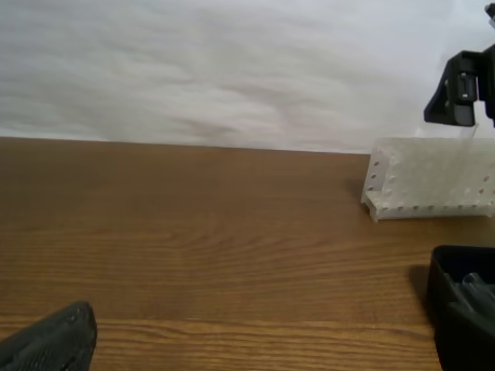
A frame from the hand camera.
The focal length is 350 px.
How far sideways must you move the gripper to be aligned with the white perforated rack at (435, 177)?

Maybe 0.207 m right.

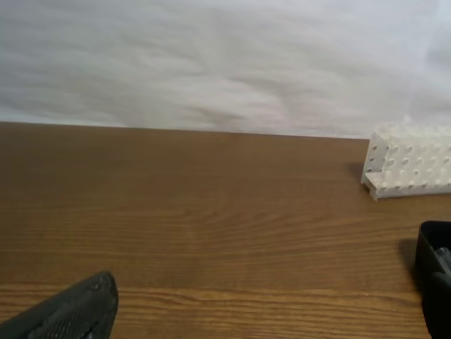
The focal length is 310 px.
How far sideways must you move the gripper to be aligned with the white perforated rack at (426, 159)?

Maybe 0.212 m right.

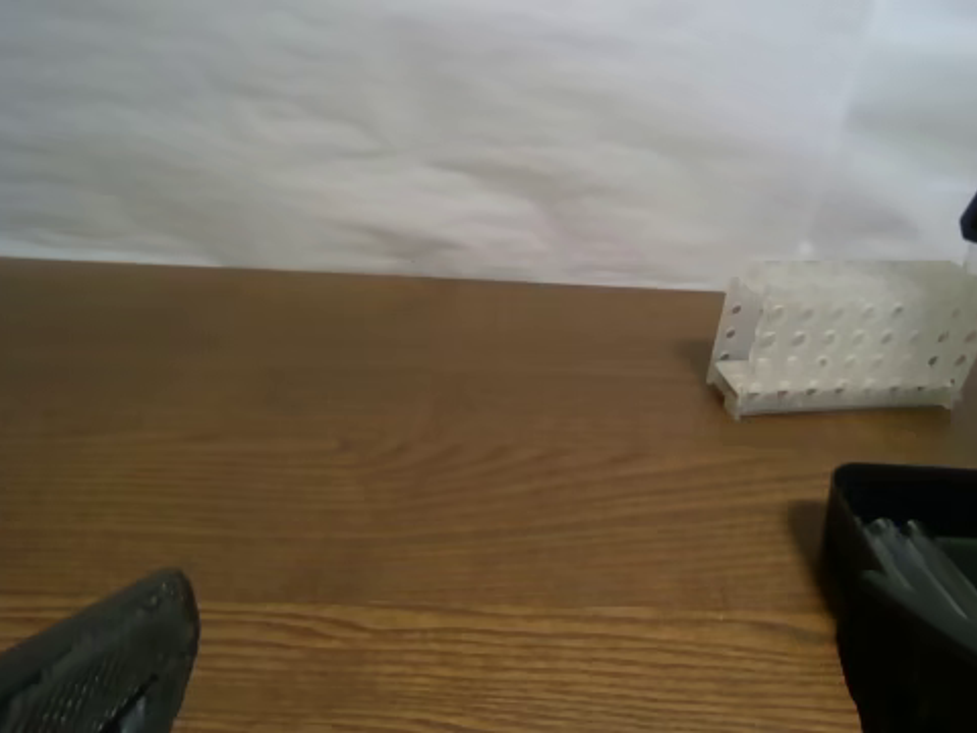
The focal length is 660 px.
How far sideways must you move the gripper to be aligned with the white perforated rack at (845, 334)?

Maybe 0.213 m right.

